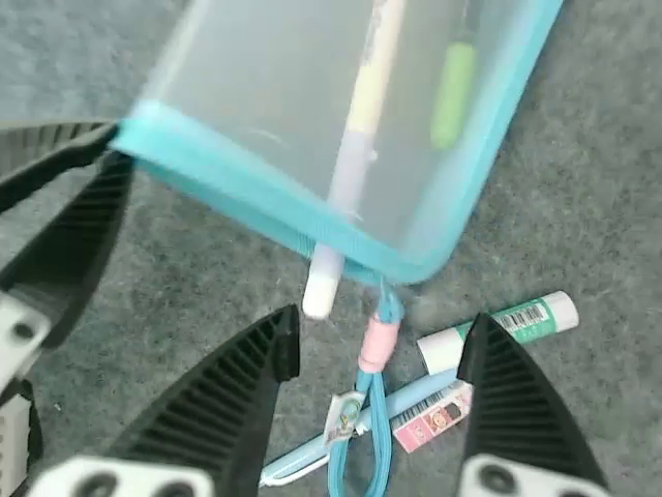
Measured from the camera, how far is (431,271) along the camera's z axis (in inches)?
8.62

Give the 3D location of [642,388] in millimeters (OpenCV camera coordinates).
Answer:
(172, 79, 265)

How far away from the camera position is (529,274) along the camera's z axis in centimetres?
25.1

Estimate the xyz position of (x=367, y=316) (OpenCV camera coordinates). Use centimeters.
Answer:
(1.5, 3.7, 25.4)

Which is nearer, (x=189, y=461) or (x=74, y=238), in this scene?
(x=189, y=461)

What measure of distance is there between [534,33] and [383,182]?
0.335ft

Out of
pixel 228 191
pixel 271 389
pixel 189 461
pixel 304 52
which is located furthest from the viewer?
pixel 304 52

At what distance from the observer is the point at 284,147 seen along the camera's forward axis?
7.72 inches

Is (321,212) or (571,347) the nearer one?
(321,212)

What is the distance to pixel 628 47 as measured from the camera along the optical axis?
0.228 meters

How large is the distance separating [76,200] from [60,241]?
16 mm

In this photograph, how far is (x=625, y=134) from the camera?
23.6cm

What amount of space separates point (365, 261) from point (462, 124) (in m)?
0.090

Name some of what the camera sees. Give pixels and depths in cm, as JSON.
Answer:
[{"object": "blue pen", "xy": [415, 391], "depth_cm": 25.7}, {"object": "glue stick", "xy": [533, 319], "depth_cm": 24.2}]

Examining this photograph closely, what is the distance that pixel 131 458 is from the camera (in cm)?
7.9

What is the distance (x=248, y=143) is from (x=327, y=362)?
5.14 inches

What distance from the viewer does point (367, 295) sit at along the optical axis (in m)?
0.251

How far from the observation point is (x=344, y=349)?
257 millimetres
